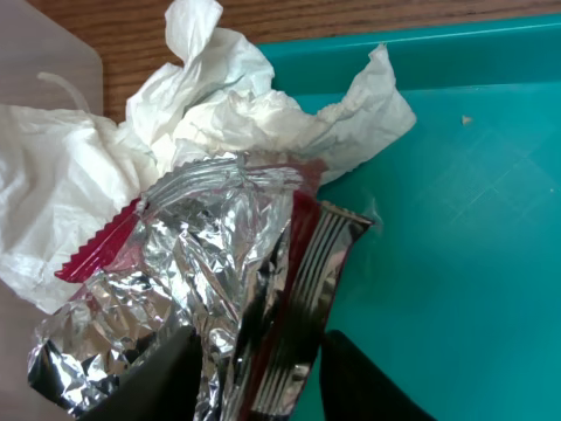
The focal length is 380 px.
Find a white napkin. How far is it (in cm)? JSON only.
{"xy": [35, 171], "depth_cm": 10.4}
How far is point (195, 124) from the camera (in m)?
0.118
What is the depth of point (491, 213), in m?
0.121
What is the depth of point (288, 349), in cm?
8.3
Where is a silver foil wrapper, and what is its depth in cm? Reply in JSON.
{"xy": [226, 267], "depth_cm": 8.2}
